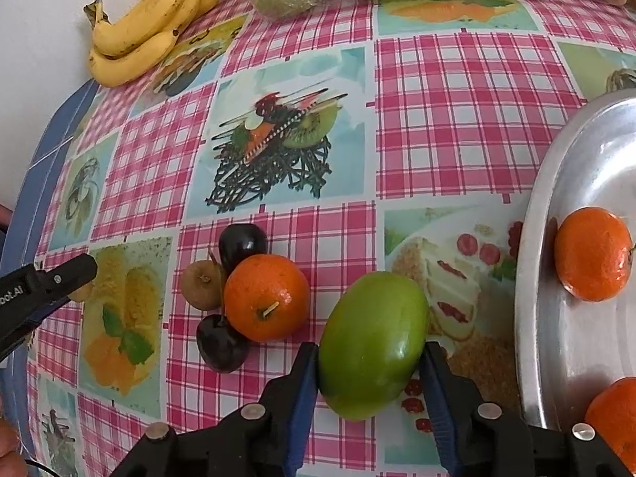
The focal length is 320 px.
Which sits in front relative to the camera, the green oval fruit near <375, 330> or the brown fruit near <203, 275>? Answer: The green oval fruit
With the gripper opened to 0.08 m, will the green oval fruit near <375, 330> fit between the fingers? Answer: Yes
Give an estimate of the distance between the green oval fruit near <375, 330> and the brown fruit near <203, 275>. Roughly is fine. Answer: 9 cm
